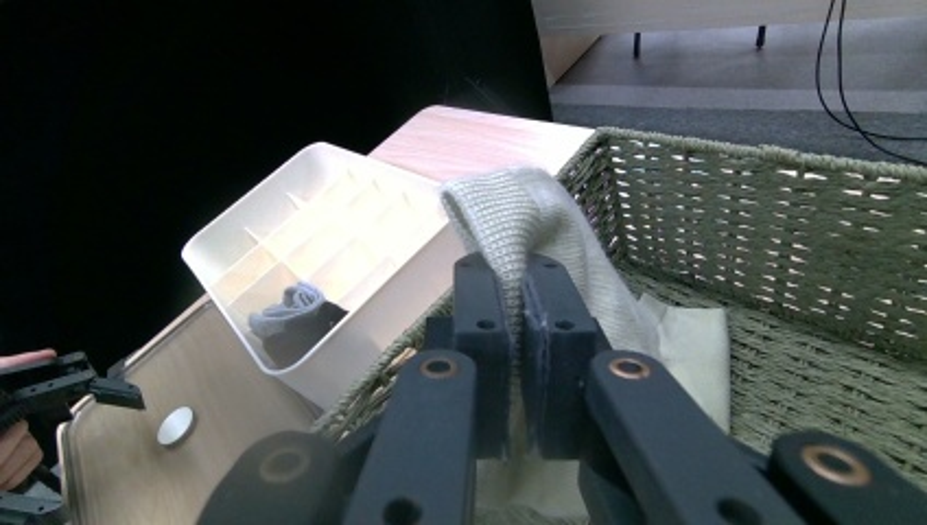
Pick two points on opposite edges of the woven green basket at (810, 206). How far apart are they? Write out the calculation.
Real size ≈ 14.8 cm
Edges: (732, 421), (766, 147)
Size in pixels = √((766 − 732)² + (421 − 147)²) = 276 px
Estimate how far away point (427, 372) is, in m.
0.070
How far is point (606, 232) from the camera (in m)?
0.334
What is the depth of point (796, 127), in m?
1.275
